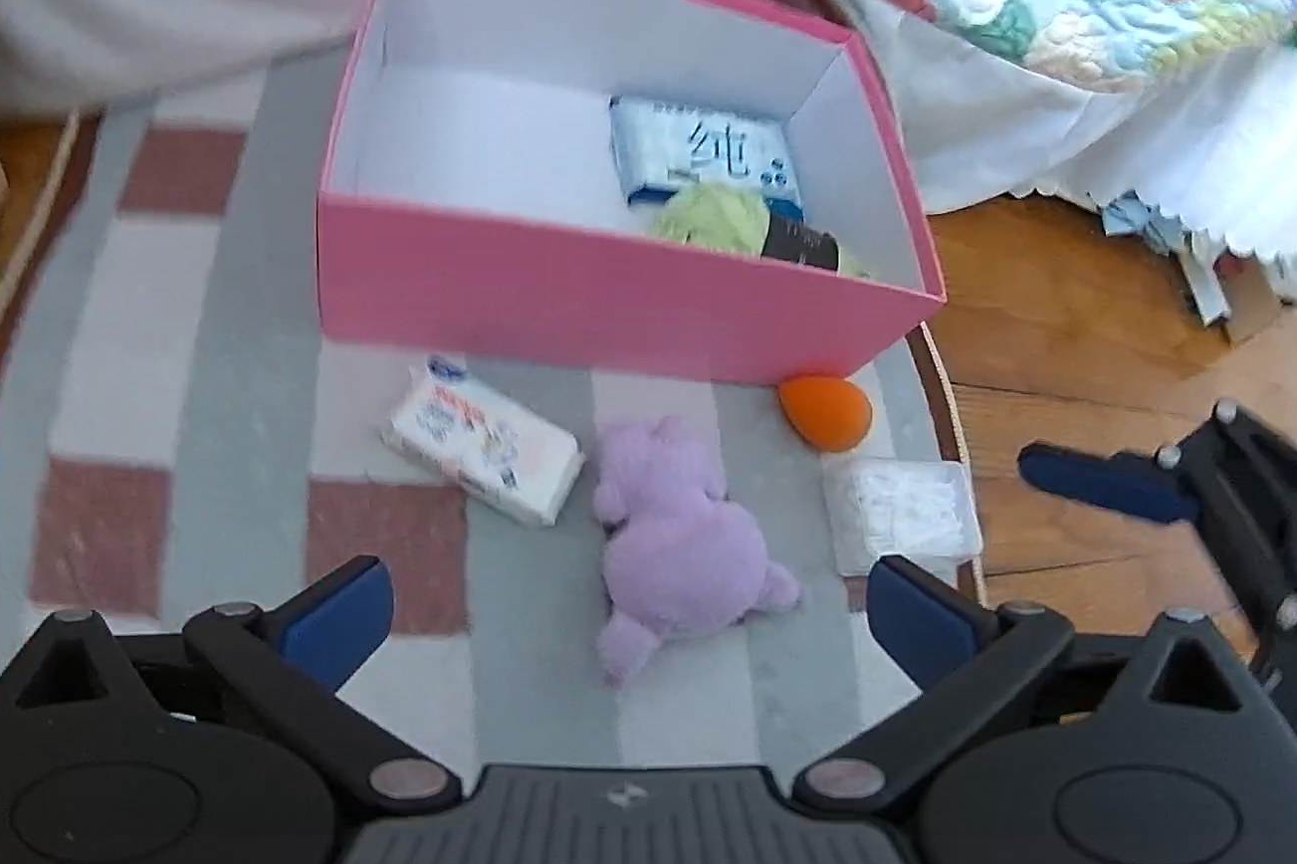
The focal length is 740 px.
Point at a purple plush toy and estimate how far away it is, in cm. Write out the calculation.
Location: (690, 564)
Endpoints: (610, 427), (703, 634)
Size in the image = √((703 − 610)² + (634 − 427)²) = 227 px
Real size ≈ 10.2 cm
Distance = focal length × real size / size in the image = 740 × 10.2 / 227 = 33.3 cm
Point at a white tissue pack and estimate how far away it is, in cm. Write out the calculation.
Location: (507, 456)
Endpoints: (406, 395), (568, 491)
Size in the image = √((568 − 406)² + (491 − 395)²) = 188 px
Real size ≈ 8.2 cm
Distance = focal length × real size / size in the image = 740 × 8.2 / 188 = 32.3 cm
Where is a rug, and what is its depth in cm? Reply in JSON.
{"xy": [180, 452], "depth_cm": 28.7}
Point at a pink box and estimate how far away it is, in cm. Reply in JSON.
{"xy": [474, 218], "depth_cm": 25.9}
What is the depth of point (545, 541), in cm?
32.9
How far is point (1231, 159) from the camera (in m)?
0.482
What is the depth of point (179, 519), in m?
0.275
